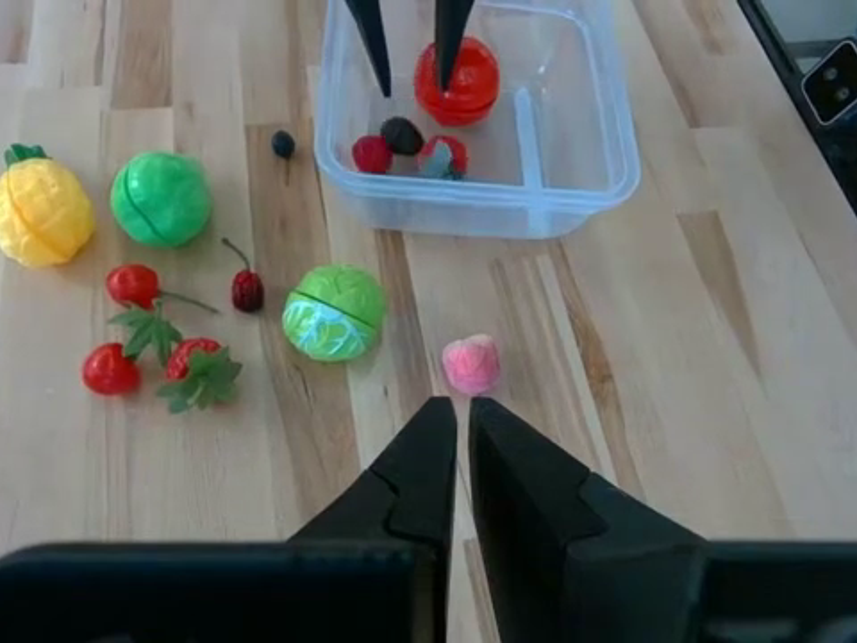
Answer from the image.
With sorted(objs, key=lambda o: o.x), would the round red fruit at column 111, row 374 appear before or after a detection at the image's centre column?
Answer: before
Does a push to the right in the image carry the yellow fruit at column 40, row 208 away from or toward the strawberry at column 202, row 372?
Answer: toward
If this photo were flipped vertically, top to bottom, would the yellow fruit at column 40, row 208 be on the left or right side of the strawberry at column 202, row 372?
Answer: left
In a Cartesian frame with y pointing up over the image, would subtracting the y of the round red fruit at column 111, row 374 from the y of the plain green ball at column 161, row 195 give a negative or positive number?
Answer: positive
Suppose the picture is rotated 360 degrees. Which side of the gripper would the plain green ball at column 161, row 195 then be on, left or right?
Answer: left
